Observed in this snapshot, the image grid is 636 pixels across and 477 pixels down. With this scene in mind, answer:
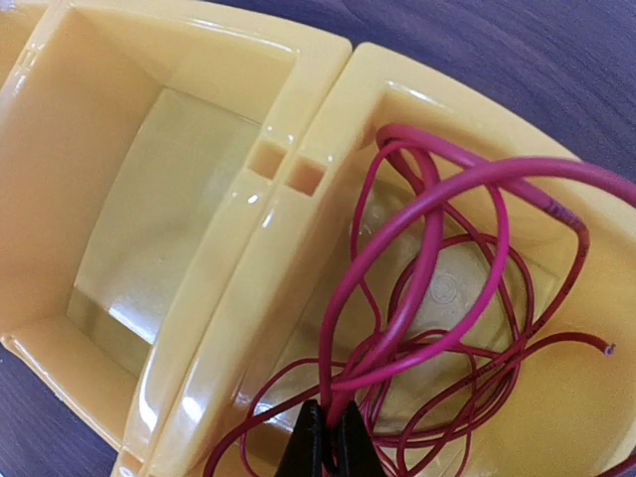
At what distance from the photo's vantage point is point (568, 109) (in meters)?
0.14

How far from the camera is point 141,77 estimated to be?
13.4cm

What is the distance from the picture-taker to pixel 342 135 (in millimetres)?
66

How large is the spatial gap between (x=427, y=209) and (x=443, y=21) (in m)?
0.14

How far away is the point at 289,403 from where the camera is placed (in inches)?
4.38

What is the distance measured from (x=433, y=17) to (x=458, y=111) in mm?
125

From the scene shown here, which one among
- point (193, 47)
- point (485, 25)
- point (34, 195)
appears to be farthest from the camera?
point (485, 25)

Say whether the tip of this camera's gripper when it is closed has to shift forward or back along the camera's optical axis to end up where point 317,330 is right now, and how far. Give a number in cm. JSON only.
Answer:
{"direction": "forward", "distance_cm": 4.5}

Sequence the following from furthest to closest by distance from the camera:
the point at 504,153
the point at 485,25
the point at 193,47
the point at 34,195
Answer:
the point at 485,25 > the point at 34,195 > the point at 193,47 > the point at 504,153

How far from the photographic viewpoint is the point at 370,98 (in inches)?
2.59

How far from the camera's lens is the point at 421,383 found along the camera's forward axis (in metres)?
0.13

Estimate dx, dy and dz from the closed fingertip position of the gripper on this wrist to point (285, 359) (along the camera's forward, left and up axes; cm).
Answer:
(4.5, 1.7, 0.2)

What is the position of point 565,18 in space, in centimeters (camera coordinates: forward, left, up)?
(13.7, -14.8, 13.3)

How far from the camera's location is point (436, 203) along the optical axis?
0.06 meters

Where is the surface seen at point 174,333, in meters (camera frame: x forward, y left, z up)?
(0.067, 0.033, -0.021)

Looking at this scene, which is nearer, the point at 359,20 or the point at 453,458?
the point at 453,458

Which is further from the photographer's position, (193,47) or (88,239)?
(88,239)

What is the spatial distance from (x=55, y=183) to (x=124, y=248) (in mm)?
50

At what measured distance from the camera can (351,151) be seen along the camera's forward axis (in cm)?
6.7

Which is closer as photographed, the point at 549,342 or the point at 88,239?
the point at 549,342

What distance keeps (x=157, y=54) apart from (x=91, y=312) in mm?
135

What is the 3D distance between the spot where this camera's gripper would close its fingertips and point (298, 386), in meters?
0.05

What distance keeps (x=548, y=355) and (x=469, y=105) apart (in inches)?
4.48

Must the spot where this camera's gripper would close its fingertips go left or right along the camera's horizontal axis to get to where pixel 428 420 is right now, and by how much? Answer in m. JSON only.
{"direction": "right", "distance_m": 0.045}

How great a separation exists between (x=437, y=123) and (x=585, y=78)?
0.504 ft

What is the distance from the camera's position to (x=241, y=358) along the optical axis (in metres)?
0.07

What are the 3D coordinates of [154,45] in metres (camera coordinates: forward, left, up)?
(0.096, 0.059, 0.068)
